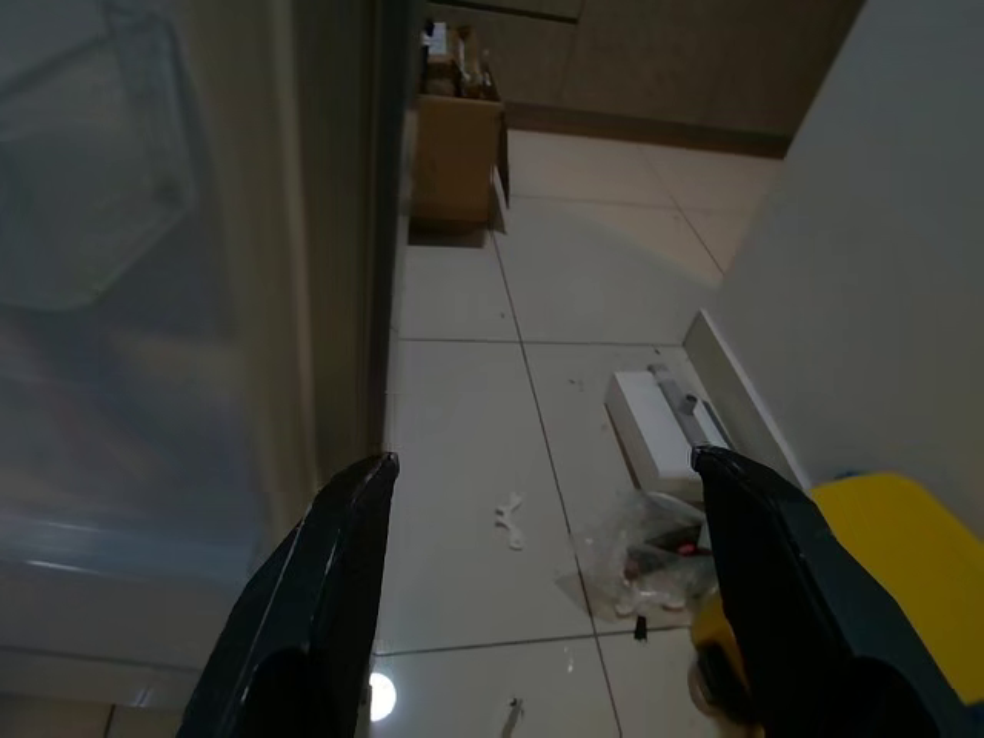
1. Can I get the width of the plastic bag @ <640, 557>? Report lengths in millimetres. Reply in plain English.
Maybe 188 mm.
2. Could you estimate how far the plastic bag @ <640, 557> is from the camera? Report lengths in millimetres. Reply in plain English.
The plastic bag @ <640, 557> sits about 970 mm away.
